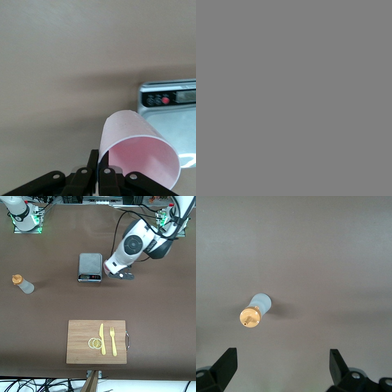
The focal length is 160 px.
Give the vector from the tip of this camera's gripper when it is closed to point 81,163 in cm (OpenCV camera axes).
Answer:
(-3.8, 8.5, 19.7)

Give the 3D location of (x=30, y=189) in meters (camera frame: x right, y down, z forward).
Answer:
(-0.041, 0.056, 0.098)

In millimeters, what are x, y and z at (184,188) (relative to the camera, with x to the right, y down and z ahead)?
(231, 244, 403)

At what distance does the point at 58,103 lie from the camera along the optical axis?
310 mm

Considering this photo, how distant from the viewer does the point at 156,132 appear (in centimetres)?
14.4

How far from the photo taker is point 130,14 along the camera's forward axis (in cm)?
26.1

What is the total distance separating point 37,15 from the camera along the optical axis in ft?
0.85

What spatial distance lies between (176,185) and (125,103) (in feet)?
0.92

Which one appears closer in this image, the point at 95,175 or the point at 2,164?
the point at 95,175

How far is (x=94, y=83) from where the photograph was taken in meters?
0.30

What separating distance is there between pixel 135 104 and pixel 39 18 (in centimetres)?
22.7

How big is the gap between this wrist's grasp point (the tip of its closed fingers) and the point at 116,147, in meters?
0.06

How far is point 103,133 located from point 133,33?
18.6 cm

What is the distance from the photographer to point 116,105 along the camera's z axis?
0.32m

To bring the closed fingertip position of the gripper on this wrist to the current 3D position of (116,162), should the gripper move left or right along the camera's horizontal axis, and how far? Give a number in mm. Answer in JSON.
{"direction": "right", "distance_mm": 21}

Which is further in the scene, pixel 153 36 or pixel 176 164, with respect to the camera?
pixel 153 36

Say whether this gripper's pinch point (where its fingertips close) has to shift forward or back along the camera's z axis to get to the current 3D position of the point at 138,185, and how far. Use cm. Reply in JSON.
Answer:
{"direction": "back", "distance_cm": 6.6}

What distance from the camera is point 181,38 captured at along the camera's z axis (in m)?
0.28

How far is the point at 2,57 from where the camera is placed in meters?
0.28

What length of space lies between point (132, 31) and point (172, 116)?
0.569 feet

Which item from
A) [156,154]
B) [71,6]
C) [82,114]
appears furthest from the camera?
[82,114]

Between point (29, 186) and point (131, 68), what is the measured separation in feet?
0.80

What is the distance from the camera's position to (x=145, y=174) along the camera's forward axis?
16.7 cm

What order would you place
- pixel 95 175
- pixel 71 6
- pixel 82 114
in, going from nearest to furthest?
1. pixel 95 175
2. pixel 71 6
3. pixel 82 114

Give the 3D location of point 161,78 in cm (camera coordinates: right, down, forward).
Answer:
(12.2, -3.8, 29.9)

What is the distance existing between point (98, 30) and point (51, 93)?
0.464ft

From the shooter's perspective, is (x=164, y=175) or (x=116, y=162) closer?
(x=164, y=175)
